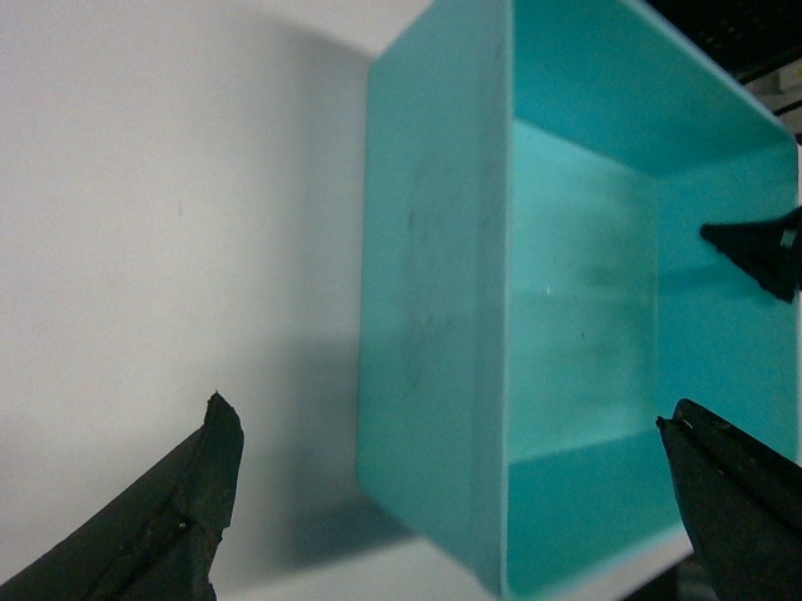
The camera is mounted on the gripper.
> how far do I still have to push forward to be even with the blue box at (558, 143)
Close to 27.7 centimeters.
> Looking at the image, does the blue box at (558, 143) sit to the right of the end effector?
yes
